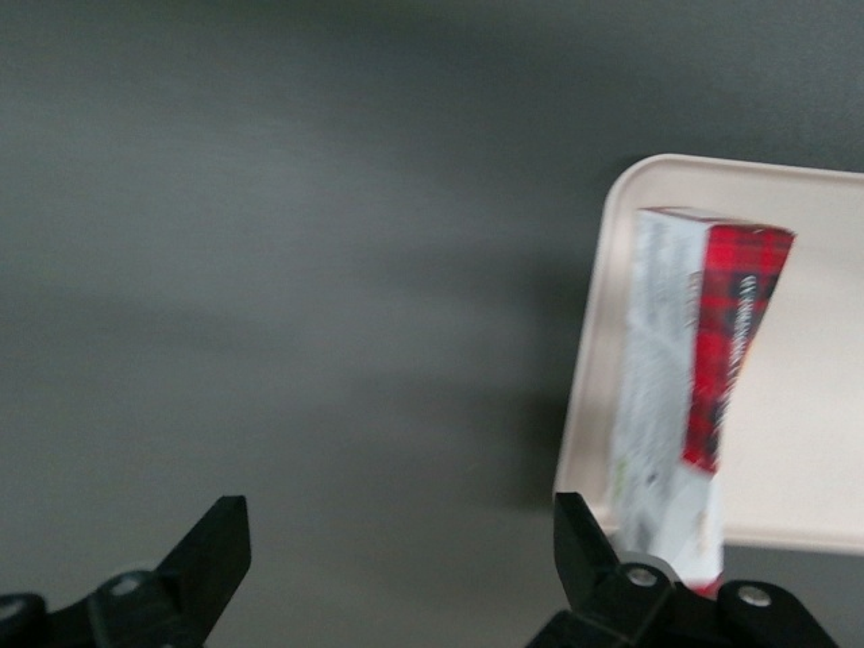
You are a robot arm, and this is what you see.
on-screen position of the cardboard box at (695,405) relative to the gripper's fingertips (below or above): above
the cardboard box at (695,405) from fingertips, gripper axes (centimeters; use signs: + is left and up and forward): [-14, 0, 9]
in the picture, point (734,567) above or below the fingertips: below
